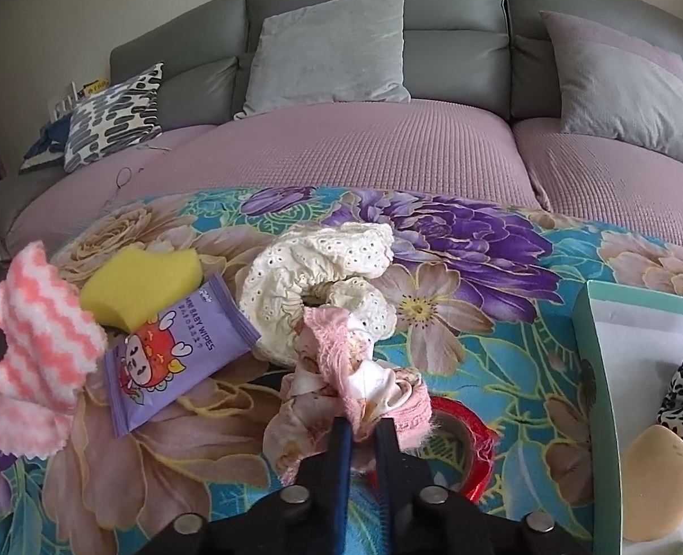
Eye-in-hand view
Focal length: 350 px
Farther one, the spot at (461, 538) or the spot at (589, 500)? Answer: spot at (589, 500)
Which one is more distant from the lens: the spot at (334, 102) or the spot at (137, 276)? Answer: spot at (334, 102)
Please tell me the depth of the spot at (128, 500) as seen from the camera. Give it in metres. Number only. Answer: 0.126
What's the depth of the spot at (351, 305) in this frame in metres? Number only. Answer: 0.177
